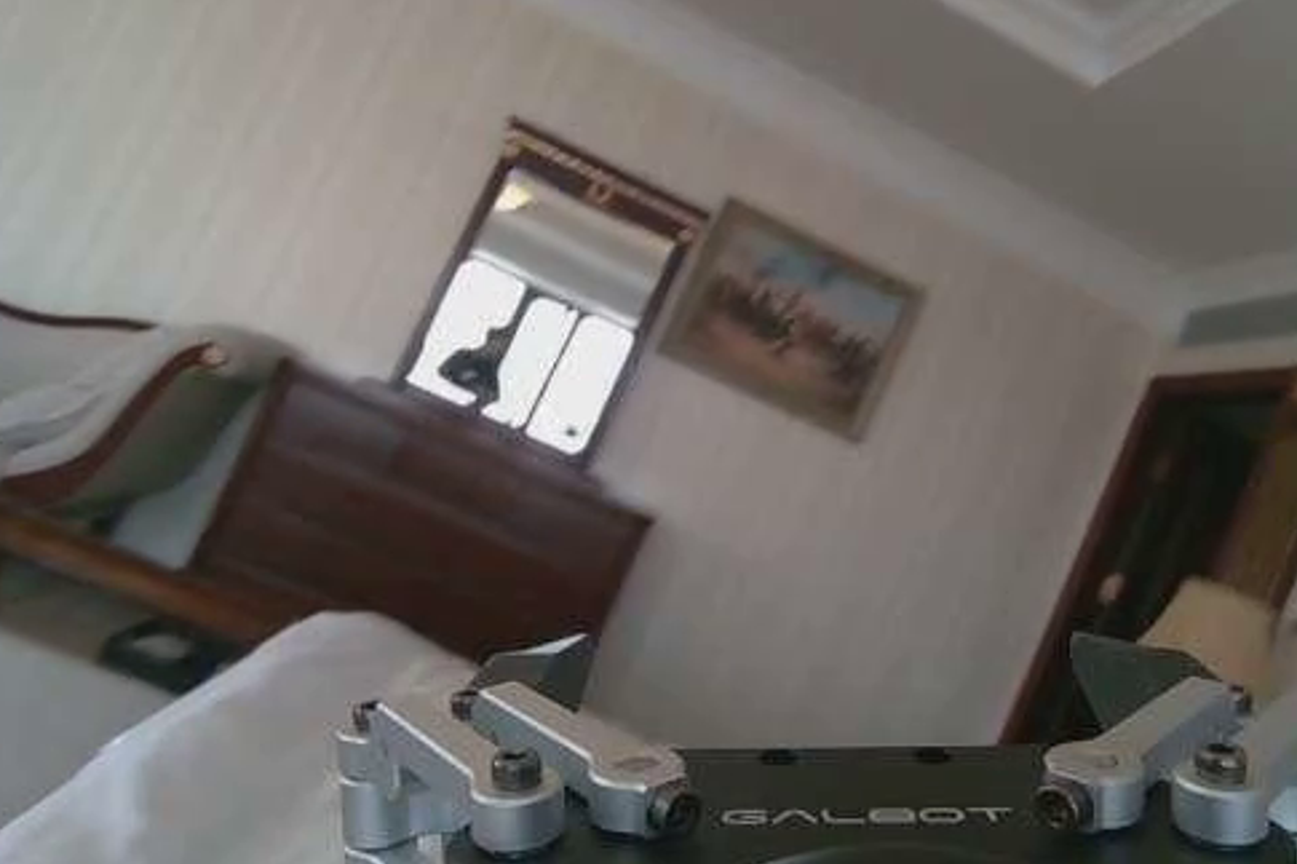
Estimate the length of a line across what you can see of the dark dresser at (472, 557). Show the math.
Physical size ≈ 111.9 cm
Endpoints: (243, 453), (603, 617)
Apparent size = sqrt((603 - 243)^2 + (617 - 453)^2) = 396 px
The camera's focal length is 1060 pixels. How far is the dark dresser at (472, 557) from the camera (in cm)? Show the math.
Distance from the camera = focal length * physical size / apparent size = 1060 * 111.9 / 396 = 299.5 cm
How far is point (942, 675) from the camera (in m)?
3.879
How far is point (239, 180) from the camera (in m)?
3.389
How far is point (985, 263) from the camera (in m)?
3.937
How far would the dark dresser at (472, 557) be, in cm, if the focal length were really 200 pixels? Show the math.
Distance from the camera = focal length * physical size / apparent size = 200 * 111.9 / 396 = 56.5 cm
